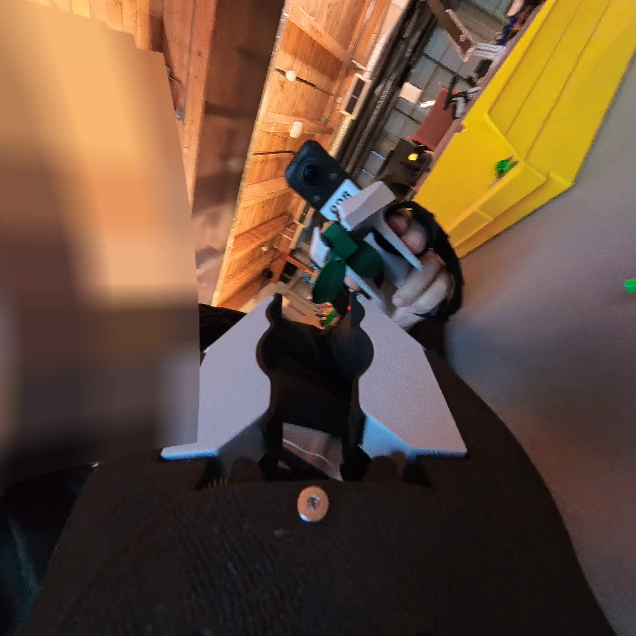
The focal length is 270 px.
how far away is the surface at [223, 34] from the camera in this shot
Approximately 244 centimetres
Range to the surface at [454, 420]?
Approximately 7 centimetres
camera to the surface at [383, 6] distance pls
Approximately 489 centimetres
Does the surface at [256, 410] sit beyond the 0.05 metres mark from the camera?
Yes
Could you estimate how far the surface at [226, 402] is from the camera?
Approximately 7 centimetres
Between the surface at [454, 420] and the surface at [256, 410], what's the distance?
Approximately 5 centimetres
